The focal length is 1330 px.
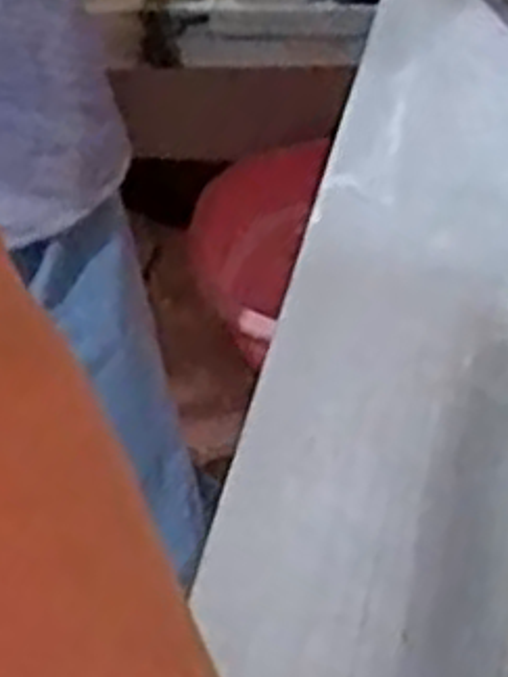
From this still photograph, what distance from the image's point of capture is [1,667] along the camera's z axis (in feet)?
0.96

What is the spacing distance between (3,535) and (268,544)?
0.22 m

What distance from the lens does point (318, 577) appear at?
48.5 centimetres

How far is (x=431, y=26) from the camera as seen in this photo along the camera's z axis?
792mm

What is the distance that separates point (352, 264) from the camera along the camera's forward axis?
613 millimetres

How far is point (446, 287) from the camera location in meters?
0.59

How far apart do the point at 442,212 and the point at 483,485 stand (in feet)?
0.56

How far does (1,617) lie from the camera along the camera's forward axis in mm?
295

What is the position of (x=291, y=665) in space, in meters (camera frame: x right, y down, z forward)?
(0.013, 0.115, 0.459)

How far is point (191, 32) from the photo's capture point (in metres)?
1.32

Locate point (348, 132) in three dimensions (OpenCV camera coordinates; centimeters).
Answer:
(4.8, -10.3, 68.7)

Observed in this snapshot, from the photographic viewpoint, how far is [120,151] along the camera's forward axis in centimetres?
116.0

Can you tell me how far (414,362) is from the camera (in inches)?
22.15

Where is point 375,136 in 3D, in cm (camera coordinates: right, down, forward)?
(6.1, -10.0, 67.9)
